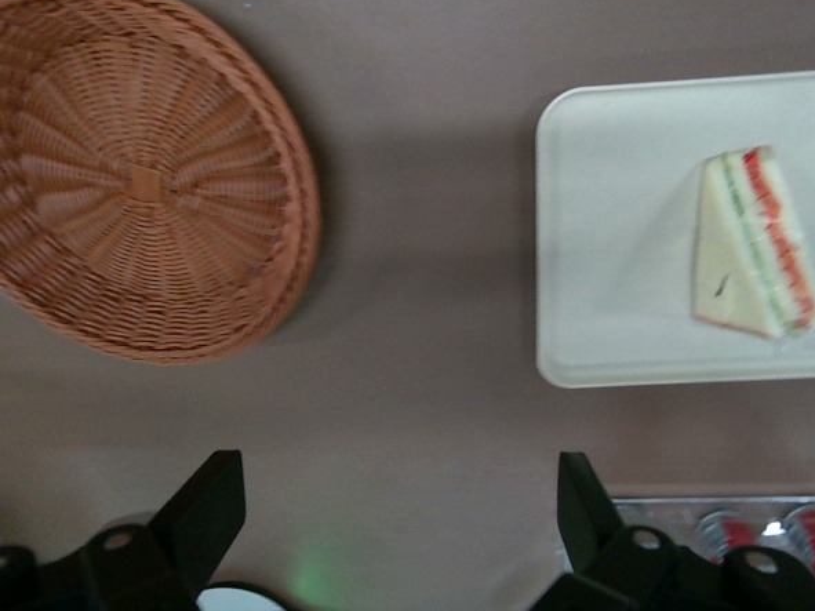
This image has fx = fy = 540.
Is the fingertip distance to the round reddish-brown wicker basket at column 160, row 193 shorter than 200 mm? True or false?
=> false
sideways and vertical correction to aim the gripper at the tray at column 624, row 149? No need to be exact.
=> 154 mm to the right and 116 mm up in the gripper's own frame.
Tool tip moves 700 mm along its heading. Still short of the tray at column 624, row 149 afterwards? True or false?
=> false
